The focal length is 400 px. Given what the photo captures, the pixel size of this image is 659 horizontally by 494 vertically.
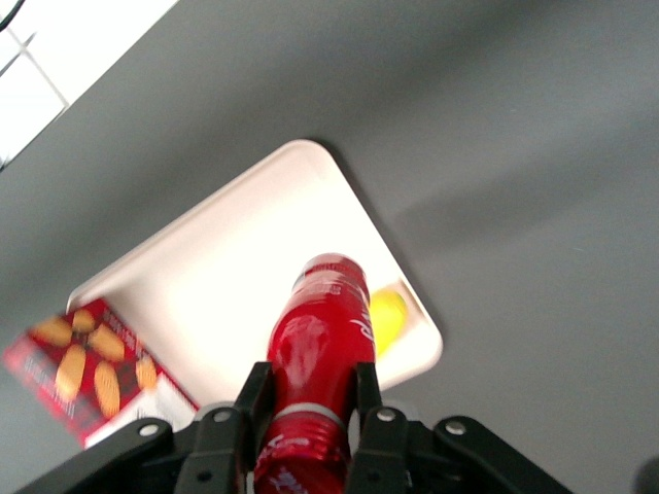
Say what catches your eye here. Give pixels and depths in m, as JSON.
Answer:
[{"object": "coke bottle", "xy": [317, 345], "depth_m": 0.145}, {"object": "tray", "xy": [236, 268], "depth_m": 0.402}]

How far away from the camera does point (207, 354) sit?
431mm

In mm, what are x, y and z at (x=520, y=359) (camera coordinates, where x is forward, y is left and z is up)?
(388, -183, -110)

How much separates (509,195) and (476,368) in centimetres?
17.5

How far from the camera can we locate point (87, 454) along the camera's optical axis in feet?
0.307

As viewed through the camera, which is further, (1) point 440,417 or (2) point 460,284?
(1) point 440,417

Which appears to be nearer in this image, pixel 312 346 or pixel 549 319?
pixel 312 346

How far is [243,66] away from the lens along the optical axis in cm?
35.3

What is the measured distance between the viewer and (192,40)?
13.92 inches

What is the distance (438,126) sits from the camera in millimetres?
343

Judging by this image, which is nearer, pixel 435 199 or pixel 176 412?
pixel 435 199

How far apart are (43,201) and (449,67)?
0.424m

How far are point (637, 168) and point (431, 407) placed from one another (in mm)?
292

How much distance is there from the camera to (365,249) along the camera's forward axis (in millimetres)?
378

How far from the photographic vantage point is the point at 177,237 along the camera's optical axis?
40.2 cm

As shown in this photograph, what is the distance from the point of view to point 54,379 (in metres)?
0.351

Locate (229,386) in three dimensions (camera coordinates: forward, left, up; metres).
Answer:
(0.437, 0.116, -0.154)

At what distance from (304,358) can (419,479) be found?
5.7 cm
